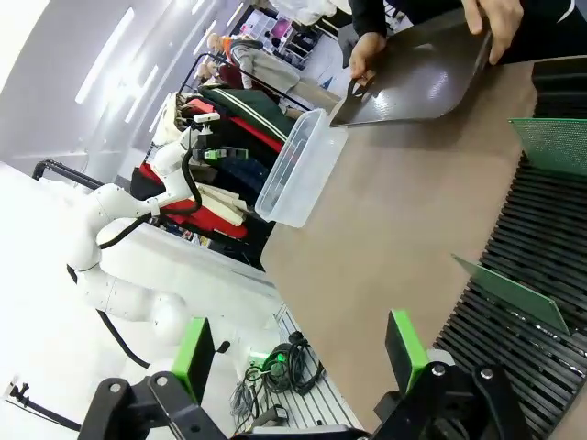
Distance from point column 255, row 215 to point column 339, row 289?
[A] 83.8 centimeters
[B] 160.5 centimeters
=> B
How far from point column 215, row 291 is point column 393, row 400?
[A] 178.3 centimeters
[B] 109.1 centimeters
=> A
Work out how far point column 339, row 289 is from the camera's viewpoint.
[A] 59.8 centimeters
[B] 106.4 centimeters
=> A
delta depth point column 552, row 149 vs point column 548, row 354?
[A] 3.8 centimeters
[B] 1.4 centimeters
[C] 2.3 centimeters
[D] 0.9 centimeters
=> A
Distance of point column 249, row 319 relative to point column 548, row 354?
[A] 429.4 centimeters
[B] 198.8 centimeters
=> B
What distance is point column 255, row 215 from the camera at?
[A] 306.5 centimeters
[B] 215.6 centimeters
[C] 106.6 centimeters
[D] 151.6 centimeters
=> B
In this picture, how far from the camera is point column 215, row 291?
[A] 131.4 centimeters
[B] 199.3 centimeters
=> B
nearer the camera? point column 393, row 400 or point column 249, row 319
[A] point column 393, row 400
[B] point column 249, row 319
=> A
